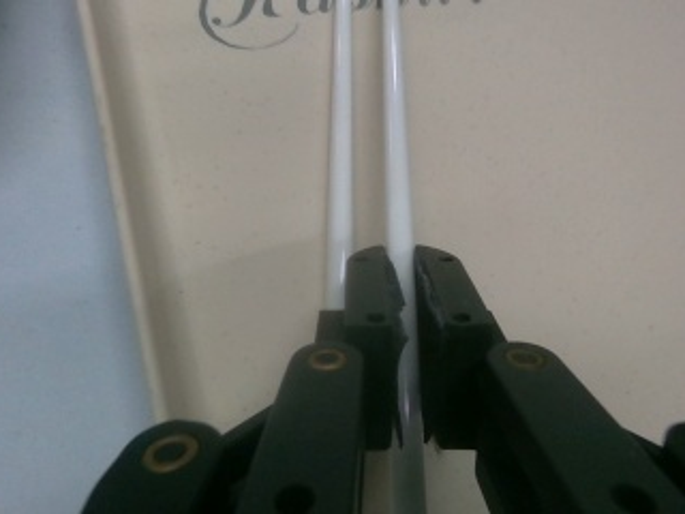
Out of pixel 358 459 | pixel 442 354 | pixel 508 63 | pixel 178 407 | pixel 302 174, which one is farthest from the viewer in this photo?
pixel 508 63

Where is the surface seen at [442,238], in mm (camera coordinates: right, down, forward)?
(28, -5, 129)

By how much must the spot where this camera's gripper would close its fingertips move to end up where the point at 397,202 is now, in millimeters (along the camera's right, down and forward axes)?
(1, -21, 2)

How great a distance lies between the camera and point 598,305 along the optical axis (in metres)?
0.132

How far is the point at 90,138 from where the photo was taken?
12.2 cm

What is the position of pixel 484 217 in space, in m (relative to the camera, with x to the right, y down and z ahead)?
(0.041, -0.011, 0.134)

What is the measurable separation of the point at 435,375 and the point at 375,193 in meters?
0.060

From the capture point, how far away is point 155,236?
11.4 cm

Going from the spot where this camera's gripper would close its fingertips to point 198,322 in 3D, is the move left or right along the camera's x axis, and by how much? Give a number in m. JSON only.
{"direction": "left", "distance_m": 0.047}

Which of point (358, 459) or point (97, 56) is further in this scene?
point (97, 56)

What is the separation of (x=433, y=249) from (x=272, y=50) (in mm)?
82

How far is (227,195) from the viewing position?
121 mm

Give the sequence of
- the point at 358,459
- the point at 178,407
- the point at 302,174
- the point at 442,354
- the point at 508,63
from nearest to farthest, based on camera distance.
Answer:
the point at 358,459 < the point at 442,354 < the point at 178,407 < the point at 302,174 < the point at 508,63

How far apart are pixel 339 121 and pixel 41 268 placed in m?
0.084

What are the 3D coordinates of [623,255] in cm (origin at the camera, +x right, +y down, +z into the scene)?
(8.6, 0.0, 13.9)

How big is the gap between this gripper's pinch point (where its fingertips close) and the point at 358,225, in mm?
18

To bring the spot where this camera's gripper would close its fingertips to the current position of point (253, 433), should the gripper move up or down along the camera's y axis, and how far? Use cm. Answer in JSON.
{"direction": "down", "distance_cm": 1.7}

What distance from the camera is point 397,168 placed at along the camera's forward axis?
129 millimetres

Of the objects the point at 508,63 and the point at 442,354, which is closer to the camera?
the point at 442,354

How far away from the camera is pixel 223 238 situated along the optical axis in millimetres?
118

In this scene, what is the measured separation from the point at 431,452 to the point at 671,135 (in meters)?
0.143

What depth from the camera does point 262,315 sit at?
114 mm

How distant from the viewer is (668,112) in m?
0.161

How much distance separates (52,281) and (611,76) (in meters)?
0.185

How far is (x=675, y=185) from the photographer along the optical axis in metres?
0.151

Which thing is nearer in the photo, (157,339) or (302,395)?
(302,395)

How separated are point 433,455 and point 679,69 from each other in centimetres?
17.3
